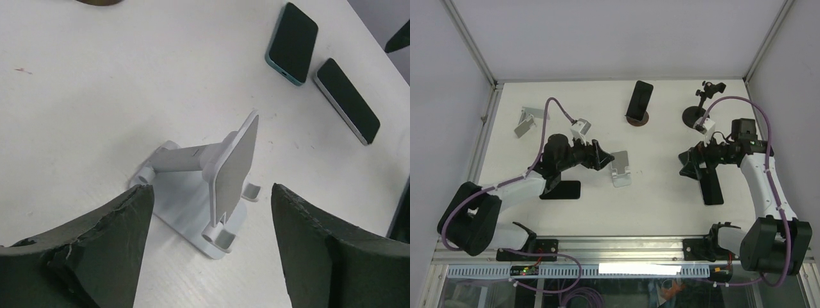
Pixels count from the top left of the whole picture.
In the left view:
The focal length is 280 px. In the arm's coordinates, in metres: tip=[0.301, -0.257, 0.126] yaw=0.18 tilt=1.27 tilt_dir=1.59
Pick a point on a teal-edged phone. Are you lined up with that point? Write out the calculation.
Teal-edged phone: at (293, 42)
Spot straight below the gripper: (152, 217)
Offset right in the image ≈ 0.190 m
Offset up in the image ≈ 0.270 m
Image right, in the arm's axes = (cos(yaw), sin(yaw)) = (cos(0.18), sin(0.18)) = (0.984, 0.179)
Image up, in the arm's axes = (-sin(yaw), cos(yaw)) = (-0.179, 0.984)
Move = offset right · image right + offset up · image up = 0.190 · (0.984, 0.179) + 0.270 · (-0.179, 0.984) = (0.139, 0.300) m
New position = tip + move = (0.301, -0.257) + (0.139, 0.300) = (0.440, 0.043) m
Distance to move = √(0.139² + 0.300²) = 0.331 m
Lined up (within 0.02 m)? 0.331 ≥ 0.02, so no
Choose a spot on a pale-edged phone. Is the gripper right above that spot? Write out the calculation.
Pale-edged phone: at (346, 99)
Spot straight below the gripper: (152, 217)
Offset right in the image ≈ 0.294 m
Offset up in the image ≈ 0.202 m
Image right, in the arm's axes = (cos(yaw), sin(yaw)) = (cos(0.18), sin(0.18)) = (0.984, 0.179)
Image up, in the arm's axes = (-sin(yaw), cos(yaw)) = (-0.179, 0.984)
Move = offset right · image right + offset up · image up = 0.294 · (0.984, 0.179) + 0.202 · (-0.179, 0.984) = (0.253, 0.251) m
New position = tip + move = (0.301, -0.257) + (0.253, 0.251) = (0.554, -0.006) m
Distance to move = √(0.253² + 0.251²) = 0.356 m
Lined up (within 0.02 m)? 0.356 ≥ 0.02, so no
